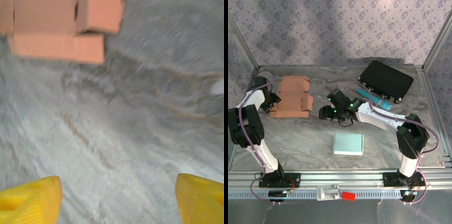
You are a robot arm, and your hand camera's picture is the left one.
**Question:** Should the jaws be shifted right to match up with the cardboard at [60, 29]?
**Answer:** Nope

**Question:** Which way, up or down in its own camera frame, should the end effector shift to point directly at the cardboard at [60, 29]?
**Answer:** Shift up.

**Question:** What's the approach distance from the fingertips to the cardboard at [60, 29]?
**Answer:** Around 9 in forward.

